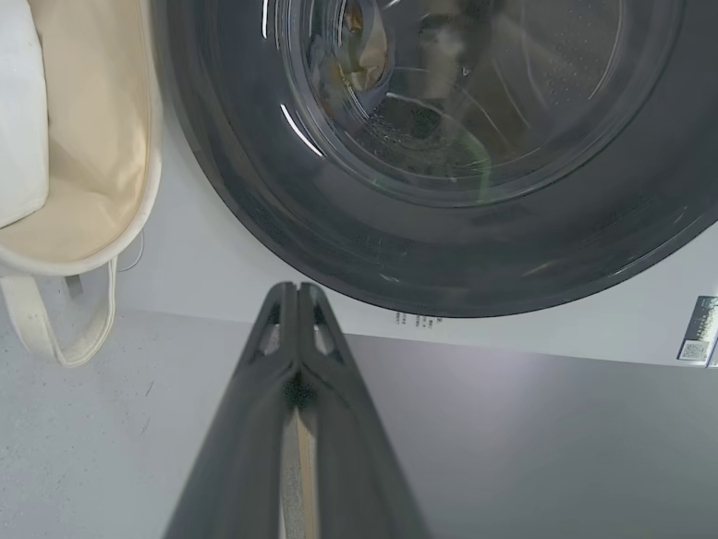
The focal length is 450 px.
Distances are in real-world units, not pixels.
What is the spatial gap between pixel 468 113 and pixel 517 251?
0.12 metres

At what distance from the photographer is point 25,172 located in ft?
0.93

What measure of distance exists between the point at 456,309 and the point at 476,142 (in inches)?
5.43

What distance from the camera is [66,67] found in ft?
0.92

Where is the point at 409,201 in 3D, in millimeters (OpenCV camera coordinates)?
(43, -58, 390)

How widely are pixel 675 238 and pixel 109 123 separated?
41.1cm

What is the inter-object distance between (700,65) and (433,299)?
0.768 feet

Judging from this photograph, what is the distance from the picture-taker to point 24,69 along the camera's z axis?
0.852ft

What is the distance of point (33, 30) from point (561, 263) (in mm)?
405

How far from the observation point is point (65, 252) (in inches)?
11.01

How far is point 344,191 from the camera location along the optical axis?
0.39 m

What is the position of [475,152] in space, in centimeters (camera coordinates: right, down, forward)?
(9.5, -9.7, 37.8)

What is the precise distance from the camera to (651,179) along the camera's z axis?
34.1 cm

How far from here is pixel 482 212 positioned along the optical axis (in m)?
0.38

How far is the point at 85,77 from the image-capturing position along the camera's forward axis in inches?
11.29

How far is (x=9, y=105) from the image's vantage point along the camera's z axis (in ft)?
0.84

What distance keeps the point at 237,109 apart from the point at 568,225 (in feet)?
0.89

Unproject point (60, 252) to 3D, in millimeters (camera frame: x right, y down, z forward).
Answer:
(-198, -10, 278)
